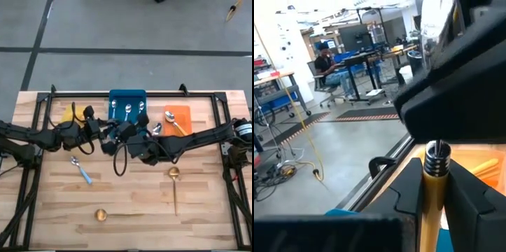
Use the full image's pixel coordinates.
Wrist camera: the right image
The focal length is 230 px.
Check which of the point at (302, 178) and the gold handle near (429, 203) is farther from the camera.

The point at (302, 178)

Check which of the point at (296, 167) and the point at (433, 227) is farther from the camera.

The point at (296, 167)

Check which of the point at (501, 30) and the point at (278, 202) is farther from the camera.

The point at (278, 202)

What's the z-distance of the point at (331, 68) from the camera?

4.65m

Work out how far the gold handle near (429, 203) is from the point at (364, 50).

4.62m

Could you tell me how far apart the point at (302, 178) and the point at (501, 30) really are?

2.74m

I need to know if the point at (364, 50) is closer than 9m to the camera.

Yes

Roughly how far is the point at (331, 68) from the point at (433, 227) in the actual scene?

4.80m

